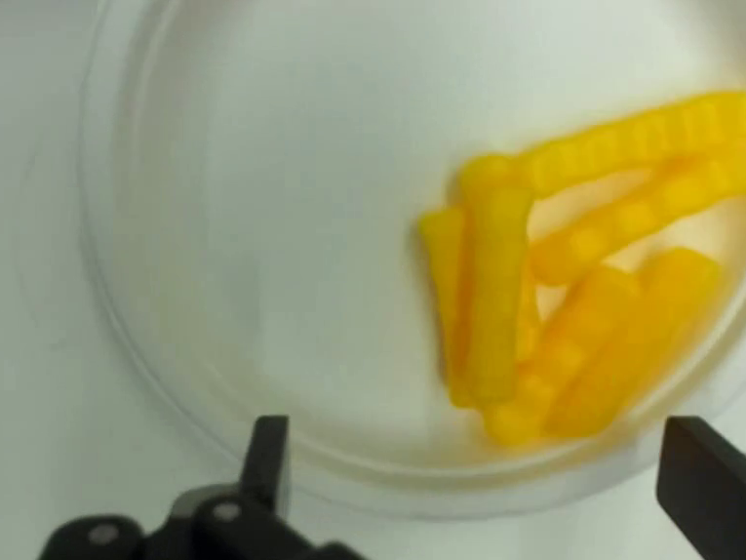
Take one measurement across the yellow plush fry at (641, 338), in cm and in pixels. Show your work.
True span: about 5.3 cm
Edges: (577, 436), (698, 253)
Span in pixels = sqrt((698 - 577)^2 + (436 - 253)^2) = 219 px
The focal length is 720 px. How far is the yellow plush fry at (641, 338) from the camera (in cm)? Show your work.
Depth = focal length * true span / span in pixels = 720 * 5.3 / 219 = 17.4 cm
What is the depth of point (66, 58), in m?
0.18
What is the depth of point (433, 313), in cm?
18.8
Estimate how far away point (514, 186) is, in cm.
16.7
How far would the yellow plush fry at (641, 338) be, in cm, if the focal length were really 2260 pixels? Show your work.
Depth = focal length * true span / span in pixels = 2260 * 5.3 / 219 = 54.7 cm
